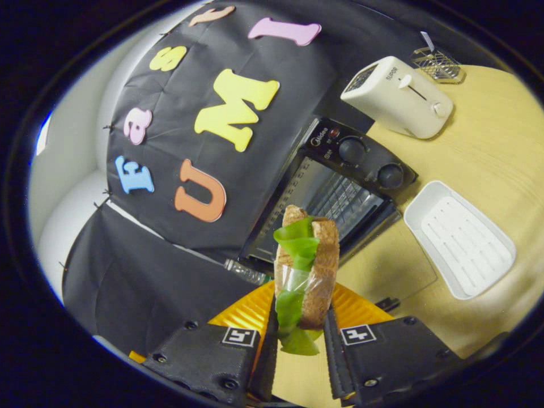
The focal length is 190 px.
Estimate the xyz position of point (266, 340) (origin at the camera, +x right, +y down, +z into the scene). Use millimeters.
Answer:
(-5, 69, 60)

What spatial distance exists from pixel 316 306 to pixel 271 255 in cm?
32.0

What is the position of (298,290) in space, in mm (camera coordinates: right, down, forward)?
(14, 53, 88)

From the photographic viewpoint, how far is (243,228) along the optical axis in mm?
933

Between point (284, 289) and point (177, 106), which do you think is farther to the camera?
point (177, 106)

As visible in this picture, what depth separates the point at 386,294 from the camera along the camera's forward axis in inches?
7.48

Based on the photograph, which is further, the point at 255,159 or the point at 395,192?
the point at 255,159

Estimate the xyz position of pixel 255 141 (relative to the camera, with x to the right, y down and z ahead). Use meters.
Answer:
(-0.069, -0.275, 0.672)

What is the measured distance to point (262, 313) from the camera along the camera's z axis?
85mm

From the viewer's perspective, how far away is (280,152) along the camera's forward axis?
675mm

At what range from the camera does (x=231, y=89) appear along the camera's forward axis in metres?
0.57

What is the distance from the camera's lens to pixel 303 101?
0.55m

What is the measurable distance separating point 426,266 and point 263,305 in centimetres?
20.3

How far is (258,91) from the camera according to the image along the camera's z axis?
558 millimetres

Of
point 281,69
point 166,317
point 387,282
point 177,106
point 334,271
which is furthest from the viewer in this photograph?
point 166,317

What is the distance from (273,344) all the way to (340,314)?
0.04 meters

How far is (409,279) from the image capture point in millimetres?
166

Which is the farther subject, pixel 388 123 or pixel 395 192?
pixel 388 123

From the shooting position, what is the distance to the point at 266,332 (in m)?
0.07

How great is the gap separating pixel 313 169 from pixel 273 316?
226 millimetres

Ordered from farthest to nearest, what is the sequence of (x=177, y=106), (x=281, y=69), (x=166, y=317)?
(x=166, y=317)
(x=177, y=106)
(x=281, y=69)

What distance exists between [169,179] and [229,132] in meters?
0.45

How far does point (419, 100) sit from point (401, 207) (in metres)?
0.21
